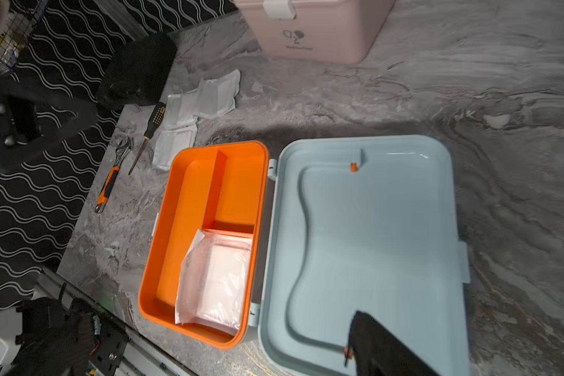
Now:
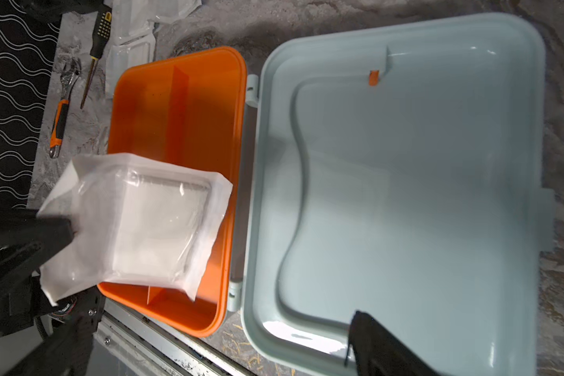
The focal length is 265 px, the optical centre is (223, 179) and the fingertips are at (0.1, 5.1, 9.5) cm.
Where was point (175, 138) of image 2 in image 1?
[214, 201]
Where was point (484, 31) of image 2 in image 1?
[418, 144]
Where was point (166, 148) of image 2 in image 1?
[206, 208]
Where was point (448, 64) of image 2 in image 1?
[400, 163]
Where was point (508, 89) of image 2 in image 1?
[437, 180]
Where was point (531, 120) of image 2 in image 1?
[449, 202]
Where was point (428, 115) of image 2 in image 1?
[390, 193]
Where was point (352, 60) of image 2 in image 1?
[339, 155]
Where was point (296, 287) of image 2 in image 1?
[301, 314]
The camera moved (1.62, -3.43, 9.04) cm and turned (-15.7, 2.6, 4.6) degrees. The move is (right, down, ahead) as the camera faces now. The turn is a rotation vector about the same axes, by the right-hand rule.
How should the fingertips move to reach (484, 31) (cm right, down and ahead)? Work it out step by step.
Same point in image 1: (418, 144)
Lens distortion: small
Without the rotation = (418, 144) rotated by (15.7, -2.6, -4.6) degrees = (409, 51)
Shift in x = 409 - 484 = -75 px
Pixels from centre = 409 - 223 = 186 px
Depth = (focal length * move right - pixels from centre * move ahead) / shift = (265 * 1.62 - 186 * 9.04) / (-75) = (429.3 - 1681.44) / (-75) = -1252.14 / (-75) = 16.7 cm
Right of the camera: about 16.5 cm
Down from the camera: about -8.7 cm
Offset = (right, down, depth) - fingertips = (16.5, -8.7, 16.7) - (0.1, 5.1, 9.5) = (16.4, -13.8, 7.2) cm
Between the fingers? no
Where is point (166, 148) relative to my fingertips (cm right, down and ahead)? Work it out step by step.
Same point in image 1: (206, 208)
Lens distortion: small
Without the rotation = (206, 208) rotated by (15.7, -2.6, -4.6) degrees = (193, 137)
Shift in x = 193 - 166 = 27 px
Pixels from centre = 193 - 223 = -30 px
Depth = (focal length * move right - pixels from centre * move ahead) / shift = (265 * 1.62 - (-30) * 9.04) / 27 = (429.3 - (-271.2)) / 27 = 700.5 / 27 = 25.9 cm
Right of the camera: about -5.7 cm
Down from the camera: about -2.8 cm
Offset = (right, down, depth) - fingertips = (-5.7, -2.8, 25.9) - (0.1, 5.1, 9.5) = (-5.8, -7.9, 16.4) cm
Between the fingers? no
